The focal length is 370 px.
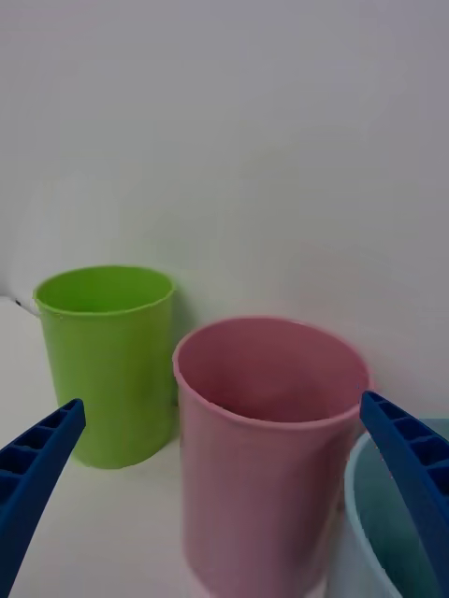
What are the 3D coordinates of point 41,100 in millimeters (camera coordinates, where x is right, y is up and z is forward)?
(-281, 317, 571)

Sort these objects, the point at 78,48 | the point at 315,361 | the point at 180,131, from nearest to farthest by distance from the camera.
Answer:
the point at 315,361 → the point at 180,131 → the point at 78,48

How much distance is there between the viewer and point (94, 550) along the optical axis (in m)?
0.37

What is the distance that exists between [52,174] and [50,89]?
0.420 feet

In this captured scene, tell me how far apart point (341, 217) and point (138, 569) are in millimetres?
390

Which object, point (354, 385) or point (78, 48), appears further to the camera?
point (78, 48)

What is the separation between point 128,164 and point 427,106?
355 millimetres

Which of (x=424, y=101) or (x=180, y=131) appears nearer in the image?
(x=424, y=101)

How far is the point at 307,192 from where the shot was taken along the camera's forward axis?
0.34m

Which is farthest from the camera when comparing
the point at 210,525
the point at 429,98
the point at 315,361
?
the point at 315,361

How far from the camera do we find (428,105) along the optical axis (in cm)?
26.4

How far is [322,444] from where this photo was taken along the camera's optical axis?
24.8 centimetres

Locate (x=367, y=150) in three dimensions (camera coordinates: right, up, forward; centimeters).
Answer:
(12.0, 12.4, 29.9)

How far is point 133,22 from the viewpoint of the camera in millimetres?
413

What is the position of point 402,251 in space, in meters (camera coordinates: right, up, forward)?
(0.151, 0.042, 0.304)

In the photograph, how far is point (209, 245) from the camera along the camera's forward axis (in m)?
0.44

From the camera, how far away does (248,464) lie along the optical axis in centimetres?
25.7

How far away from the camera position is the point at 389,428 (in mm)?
117

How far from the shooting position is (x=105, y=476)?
0.46 metres

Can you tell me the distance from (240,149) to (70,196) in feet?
1.15

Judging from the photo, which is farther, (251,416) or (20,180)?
(20,180)

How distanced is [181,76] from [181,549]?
502 mm

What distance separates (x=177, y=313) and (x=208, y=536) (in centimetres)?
27.9
